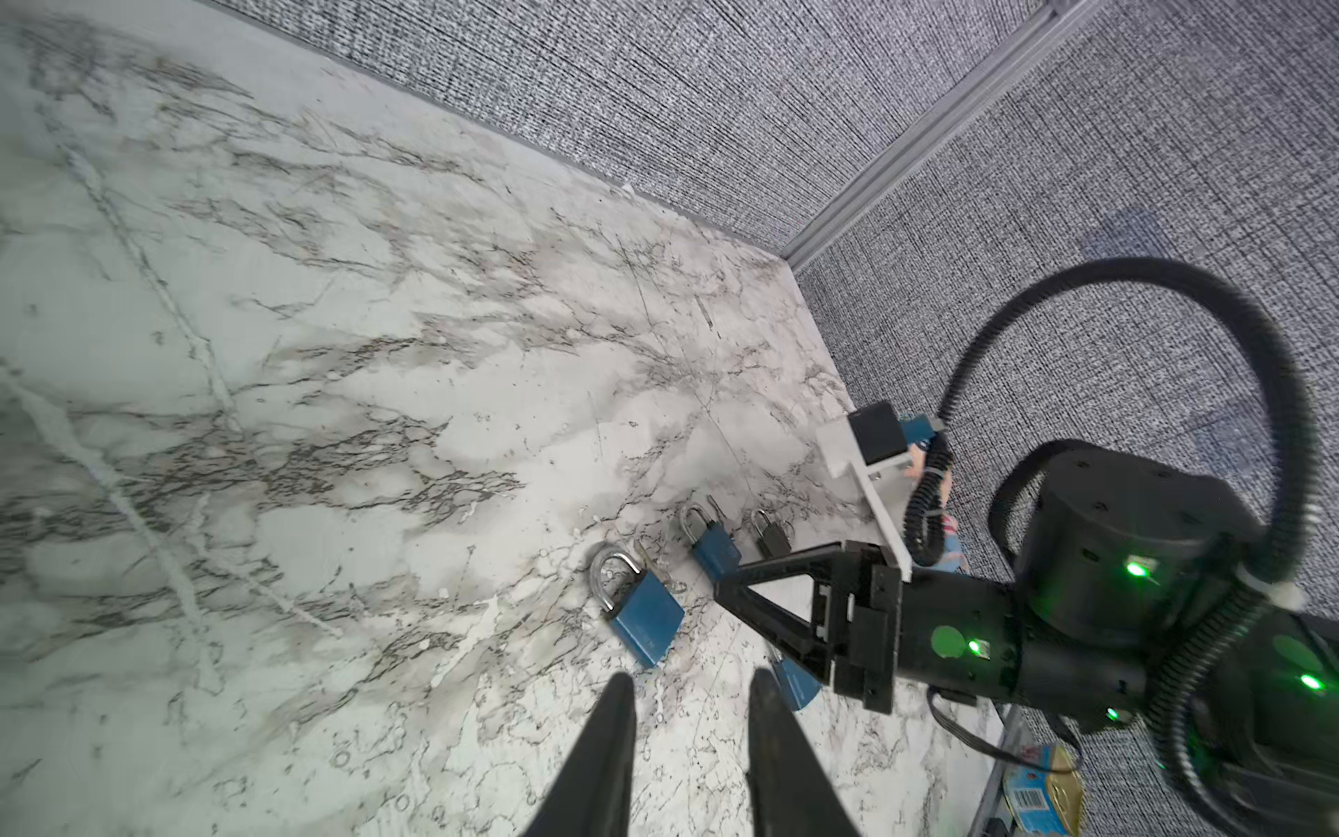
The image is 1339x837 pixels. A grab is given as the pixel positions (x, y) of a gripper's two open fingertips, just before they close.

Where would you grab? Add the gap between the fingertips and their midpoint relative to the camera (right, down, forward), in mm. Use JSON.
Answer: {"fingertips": [[598, 643], [651, 564]], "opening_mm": 66, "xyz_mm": [-41, 105, 307]}

